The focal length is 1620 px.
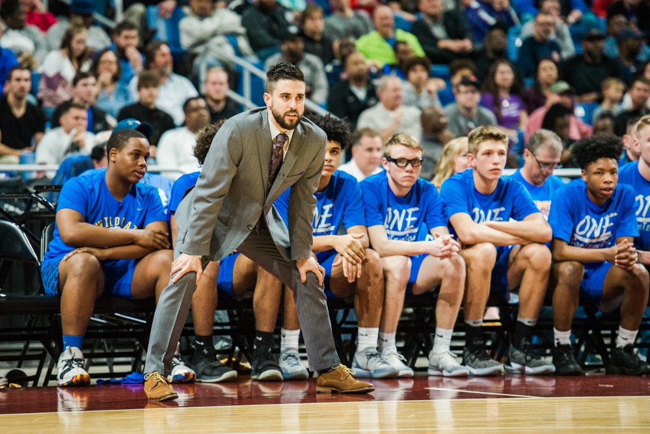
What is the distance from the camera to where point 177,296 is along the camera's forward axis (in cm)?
743

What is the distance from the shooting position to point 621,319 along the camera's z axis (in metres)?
10.4

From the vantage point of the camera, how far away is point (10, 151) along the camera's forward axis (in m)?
15.2

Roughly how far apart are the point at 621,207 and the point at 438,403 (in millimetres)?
3854

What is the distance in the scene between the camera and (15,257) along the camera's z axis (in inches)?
374

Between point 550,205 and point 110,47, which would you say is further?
point 110,47

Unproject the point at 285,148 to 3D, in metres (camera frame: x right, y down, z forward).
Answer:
(-0.19, -0.33, 7.73)

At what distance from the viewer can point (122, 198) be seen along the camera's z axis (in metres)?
9.73

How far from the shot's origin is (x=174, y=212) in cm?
970

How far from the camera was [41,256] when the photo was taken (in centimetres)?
1017

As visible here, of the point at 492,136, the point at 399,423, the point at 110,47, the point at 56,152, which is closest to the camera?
the point at 399,423

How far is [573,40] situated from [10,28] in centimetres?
902

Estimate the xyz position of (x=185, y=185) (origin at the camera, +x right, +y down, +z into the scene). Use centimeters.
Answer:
(-82, -18, 955)

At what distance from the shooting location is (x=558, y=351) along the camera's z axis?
33.0ft

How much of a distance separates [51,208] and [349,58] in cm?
768

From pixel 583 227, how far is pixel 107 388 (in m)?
3.54

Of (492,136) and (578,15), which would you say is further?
(578,15)

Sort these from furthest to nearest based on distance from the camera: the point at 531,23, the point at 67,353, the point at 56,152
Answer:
the point at 531,23 → the point at 56,152 → the point at 67,353

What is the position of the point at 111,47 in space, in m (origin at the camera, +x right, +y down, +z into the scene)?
(-2.48, -1.97, 18.83)

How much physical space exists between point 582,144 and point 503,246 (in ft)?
2.76

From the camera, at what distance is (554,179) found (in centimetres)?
1188

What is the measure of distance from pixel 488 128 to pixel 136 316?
8.92 ft

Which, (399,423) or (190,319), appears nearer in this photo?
(399,423)
